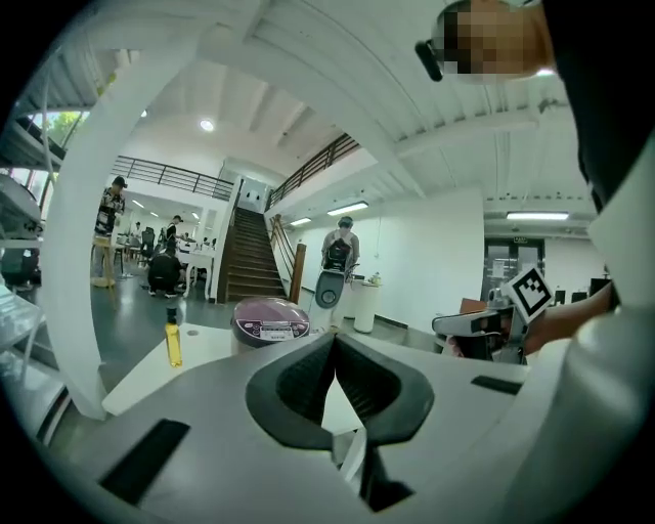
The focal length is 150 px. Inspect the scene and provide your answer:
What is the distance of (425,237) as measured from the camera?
8.004ft

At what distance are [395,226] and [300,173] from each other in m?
3.210

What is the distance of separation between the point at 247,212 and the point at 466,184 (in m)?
6.728

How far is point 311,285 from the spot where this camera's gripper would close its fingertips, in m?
4.837

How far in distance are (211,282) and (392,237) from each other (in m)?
3.412

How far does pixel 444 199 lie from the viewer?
2211 mm

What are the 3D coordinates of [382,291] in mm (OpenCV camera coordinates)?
(1024, 624, 2955)

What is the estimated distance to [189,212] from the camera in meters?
4.664

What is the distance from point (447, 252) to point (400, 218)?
43.96 inches

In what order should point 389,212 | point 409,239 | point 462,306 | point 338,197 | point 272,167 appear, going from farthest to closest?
point 272,167 → point 338,197 → point 389,212 → point 409,239 → point 462,306

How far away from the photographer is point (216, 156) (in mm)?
4801

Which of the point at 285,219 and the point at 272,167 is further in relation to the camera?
the point at 272,167

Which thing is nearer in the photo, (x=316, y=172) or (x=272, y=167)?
(x=316, y=172)

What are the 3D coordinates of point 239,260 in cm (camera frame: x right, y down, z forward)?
(-212.4, 1.2, 330.2)

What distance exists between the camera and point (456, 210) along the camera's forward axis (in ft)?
6.719

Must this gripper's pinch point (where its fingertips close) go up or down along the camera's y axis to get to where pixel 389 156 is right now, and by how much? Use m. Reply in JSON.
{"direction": "up", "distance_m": 1.344}

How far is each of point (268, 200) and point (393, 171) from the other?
5.565 meters

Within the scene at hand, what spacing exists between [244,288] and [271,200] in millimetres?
4697

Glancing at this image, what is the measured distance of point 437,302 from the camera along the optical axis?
2.141 meters

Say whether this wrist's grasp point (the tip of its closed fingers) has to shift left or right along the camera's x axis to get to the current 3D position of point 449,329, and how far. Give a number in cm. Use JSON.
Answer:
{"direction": "right", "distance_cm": 18.1}

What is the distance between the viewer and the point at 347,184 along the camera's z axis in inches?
99.11

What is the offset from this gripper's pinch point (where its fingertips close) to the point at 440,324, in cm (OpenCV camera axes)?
(17.2, 5.4, 10.1)

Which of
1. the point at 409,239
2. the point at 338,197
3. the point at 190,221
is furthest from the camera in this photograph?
the point at 190,221

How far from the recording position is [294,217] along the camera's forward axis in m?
5.428

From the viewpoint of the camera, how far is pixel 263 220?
18.687ft

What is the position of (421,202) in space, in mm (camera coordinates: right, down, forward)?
(1681, -1080, 2539)
